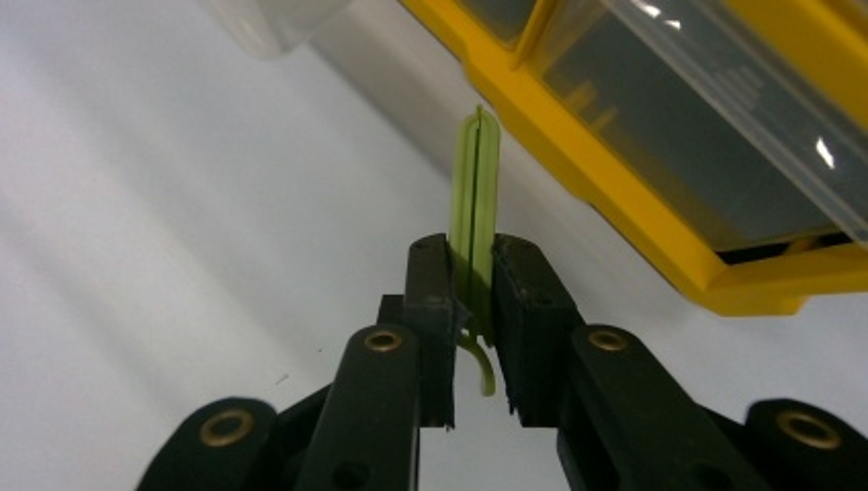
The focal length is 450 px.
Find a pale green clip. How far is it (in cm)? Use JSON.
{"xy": [473, 179], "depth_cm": 8.5}
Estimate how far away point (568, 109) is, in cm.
18.6
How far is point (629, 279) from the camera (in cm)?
20.4
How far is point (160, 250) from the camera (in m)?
0.19
